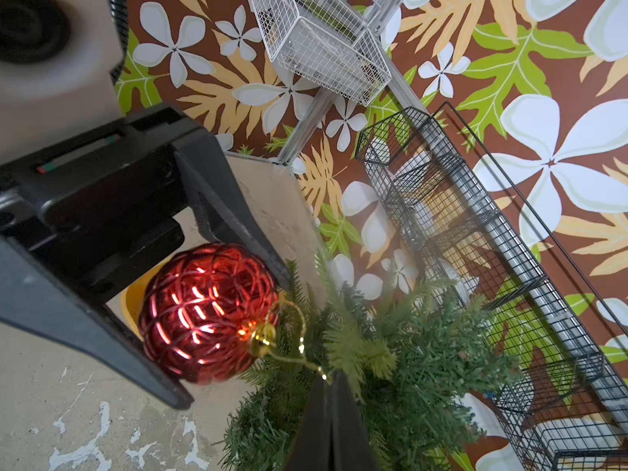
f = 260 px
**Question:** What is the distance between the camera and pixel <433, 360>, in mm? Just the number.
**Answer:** 192

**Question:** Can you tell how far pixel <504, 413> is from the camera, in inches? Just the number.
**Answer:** 18.2

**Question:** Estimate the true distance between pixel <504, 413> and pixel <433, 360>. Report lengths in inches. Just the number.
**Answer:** 17.0

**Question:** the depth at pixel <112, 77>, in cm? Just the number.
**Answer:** 9.9

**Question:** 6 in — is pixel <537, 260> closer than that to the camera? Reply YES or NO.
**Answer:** NO

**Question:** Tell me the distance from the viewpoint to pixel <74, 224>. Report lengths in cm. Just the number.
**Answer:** 10.7

